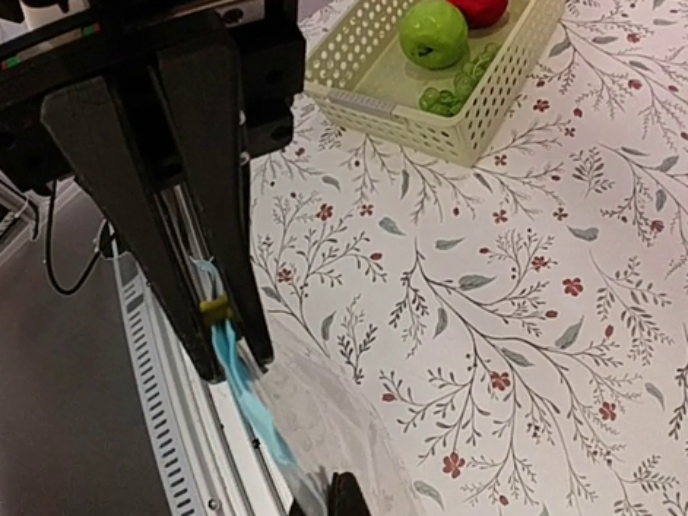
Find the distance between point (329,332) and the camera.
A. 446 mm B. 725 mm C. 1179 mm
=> A.
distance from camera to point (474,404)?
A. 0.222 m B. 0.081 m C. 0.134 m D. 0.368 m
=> D.
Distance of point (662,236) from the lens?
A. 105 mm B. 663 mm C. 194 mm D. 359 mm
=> D.
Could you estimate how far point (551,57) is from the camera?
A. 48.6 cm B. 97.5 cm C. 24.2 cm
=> A.
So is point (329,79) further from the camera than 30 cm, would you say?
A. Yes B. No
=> A.
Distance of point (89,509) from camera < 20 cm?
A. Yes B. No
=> B.
